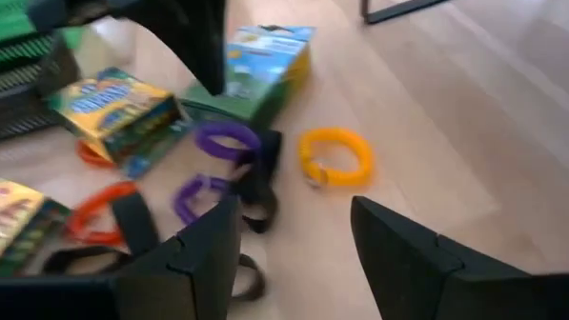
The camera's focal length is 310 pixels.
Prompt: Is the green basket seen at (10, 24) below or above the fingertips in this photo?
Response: above

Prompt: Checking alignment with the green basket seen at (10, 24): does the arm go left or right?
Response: left

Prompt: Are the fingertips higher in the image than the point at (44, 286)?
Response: yes

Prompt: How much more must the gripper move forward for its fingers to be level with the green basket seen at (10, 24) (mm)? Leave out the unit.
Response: 277

